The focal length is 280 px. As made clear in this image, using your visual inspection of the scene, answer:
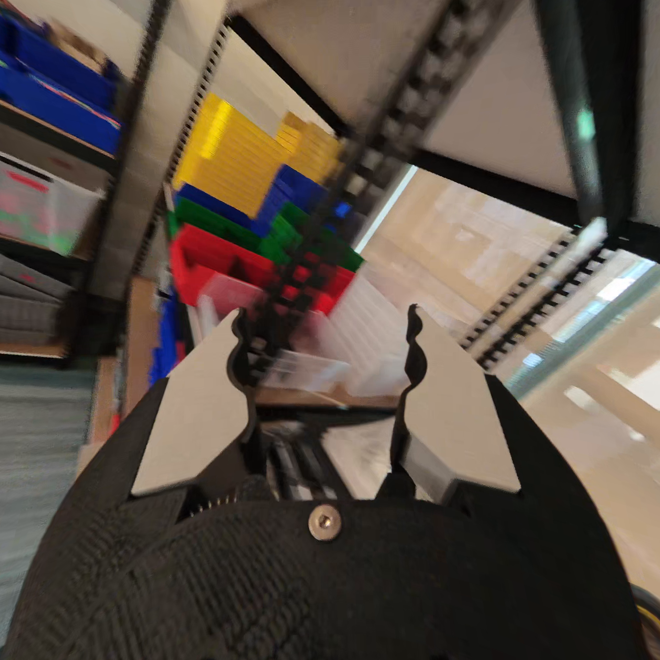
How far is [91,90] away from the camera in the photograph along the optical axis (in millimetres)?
1063

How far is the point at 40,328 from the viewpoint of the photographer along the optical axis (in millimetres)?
1351

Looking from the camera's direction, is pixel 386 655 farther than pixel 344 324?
No

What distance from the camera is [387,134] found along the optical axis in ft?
0.92

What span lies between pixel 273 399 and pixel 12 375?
1639 millimetres

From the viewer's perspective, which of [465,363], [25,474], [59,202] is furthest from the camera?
[25,474]

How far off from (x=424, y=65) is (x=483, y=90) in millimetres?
341

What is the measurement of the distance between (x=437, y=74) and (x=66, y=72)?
1479mm

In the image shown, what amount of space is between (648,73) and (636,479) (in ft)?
2.17

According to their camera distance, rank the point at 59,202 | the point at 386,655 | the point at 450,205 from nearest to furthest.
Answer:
the point at 386,655 < the point at 450,205 < the point at 59,202

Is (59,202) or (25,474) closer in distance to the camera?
(59,202)

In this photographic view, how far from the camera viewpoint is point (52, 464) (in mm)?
1164

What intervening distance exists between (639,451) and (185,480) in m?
0.82

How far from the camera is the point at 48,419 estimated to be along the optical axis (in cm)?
127.8

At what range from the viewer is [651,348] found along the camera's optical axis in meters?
0.55

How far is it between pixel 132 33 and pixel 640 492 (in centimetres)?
236.2

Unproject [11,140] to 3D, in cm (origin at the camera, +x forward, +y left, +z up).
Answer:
(117.9, 135.8, 80.9)

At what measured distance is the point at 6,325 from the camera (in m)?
1.28

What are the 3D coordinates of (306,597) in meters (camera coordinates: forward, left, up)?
(0.042, 0.004, -0.040)

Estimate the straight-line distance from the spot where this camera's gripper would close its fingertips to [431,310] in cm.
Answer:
51.4

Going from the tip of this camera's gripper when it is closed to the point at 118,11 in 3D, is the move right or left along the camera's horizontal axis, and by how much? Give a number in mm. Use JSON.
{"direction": "left", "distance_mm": 928}

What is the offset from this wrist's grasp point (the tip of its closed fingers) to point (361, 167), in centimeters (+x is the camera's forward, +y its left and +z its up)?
(14.4, -3.6, 16.1)

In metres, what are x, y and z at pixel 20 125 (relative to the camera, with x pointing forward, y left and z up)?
(0.899, 1.005, 0.664)

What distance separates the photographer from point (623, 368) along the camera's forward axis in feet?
1.87

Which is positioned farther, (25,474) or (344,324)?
(25,474)

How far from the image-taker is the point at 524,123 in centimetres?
50.1

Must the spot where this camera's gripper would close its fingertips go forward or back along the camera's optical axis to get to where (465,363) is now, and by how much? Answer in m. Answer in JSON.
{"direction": "back", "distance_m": 0.059}
